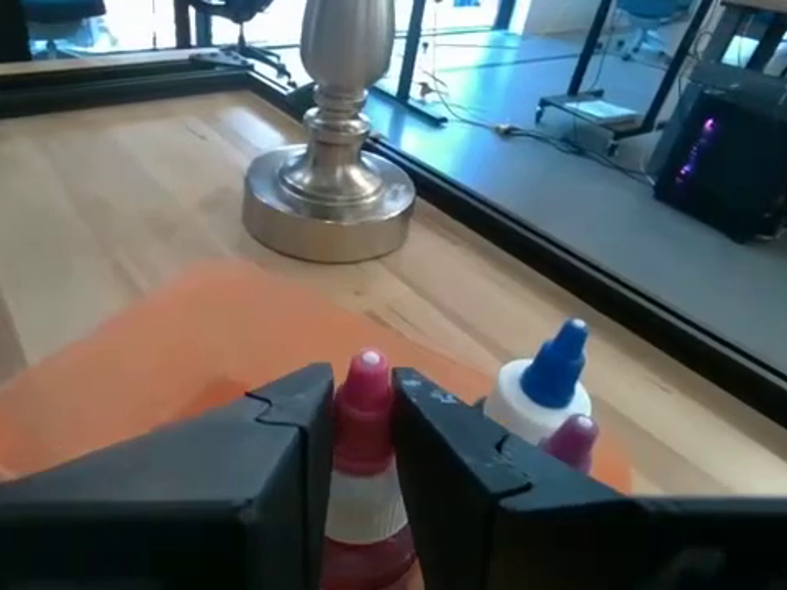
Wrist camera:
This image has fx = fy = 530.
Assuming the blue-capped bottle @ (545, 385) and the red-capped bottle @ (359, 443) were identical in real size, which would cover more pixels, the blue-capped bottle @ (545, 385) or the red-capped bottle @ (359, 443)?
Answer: The red-capped bottle
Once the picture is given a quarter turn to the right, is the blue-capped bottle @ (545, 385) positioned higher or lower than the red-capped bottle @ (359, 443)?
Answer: Lower
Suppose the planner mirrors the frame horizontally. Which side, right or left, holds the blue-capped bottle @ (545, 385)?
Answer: Left
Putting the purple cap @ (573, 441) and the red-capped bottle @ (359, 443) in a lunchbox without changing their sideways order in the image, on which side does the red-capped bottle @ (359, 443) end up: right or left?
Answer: Left
